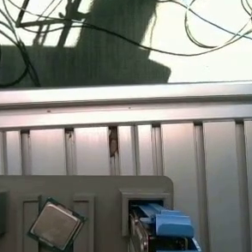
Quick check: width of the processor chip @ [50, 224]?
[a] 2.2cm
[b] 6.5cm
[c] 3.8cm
c
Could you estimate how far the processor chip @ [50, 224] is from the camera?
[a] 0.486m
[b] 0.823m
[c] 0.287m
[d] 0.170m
c
